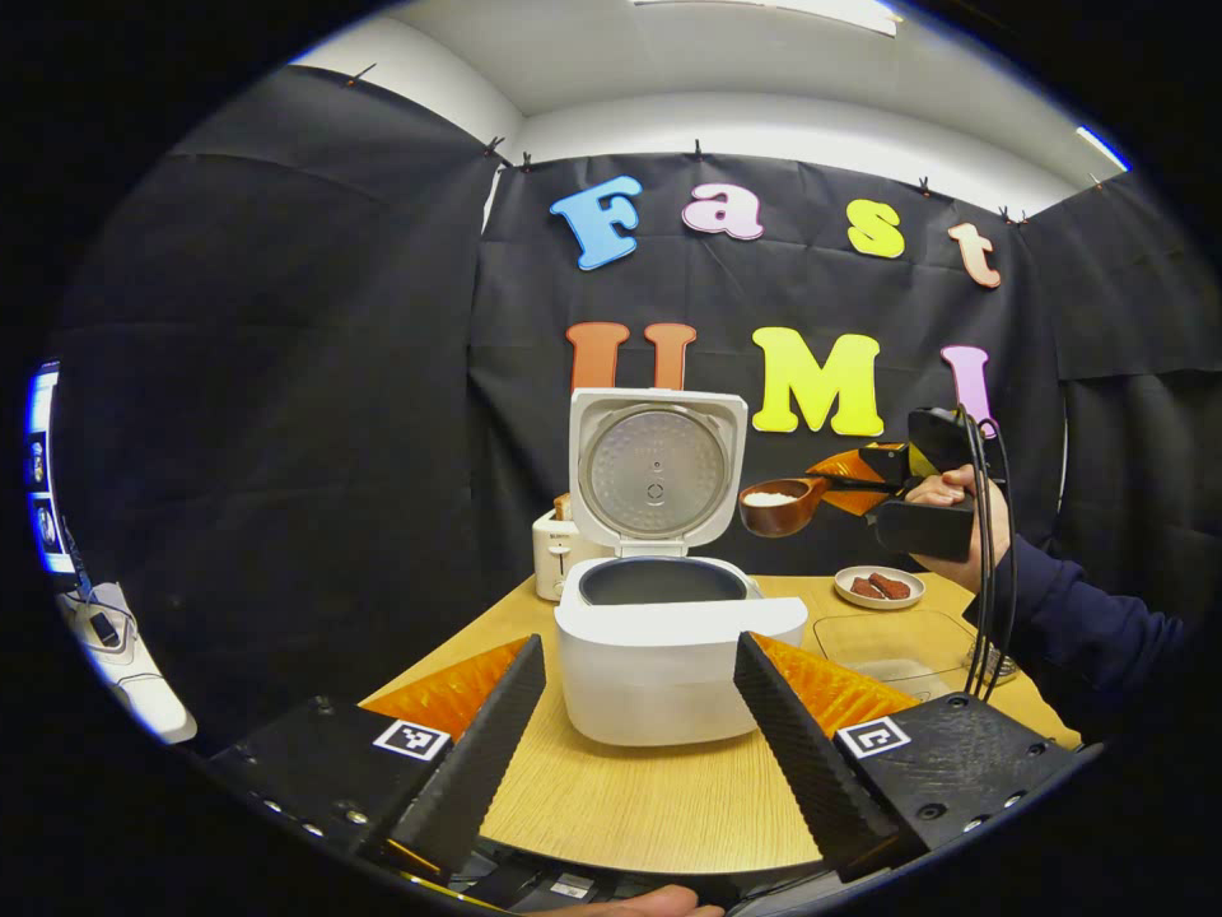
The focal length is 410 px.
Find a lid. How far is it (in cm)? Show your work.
Position in the image: (657, 437)
Edges: (570, 471), (740, 471)
Size in the image = 740 − 570 = 170 px
True size ≈ 21.7 cm
Depth = focal length × true size / size in the image = 410 × 21.7 / 170 = 52.3 cm
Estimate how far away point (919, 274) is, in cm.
84.1
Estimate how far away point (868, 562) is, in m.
0.915
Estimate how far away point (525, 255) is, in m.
0.909
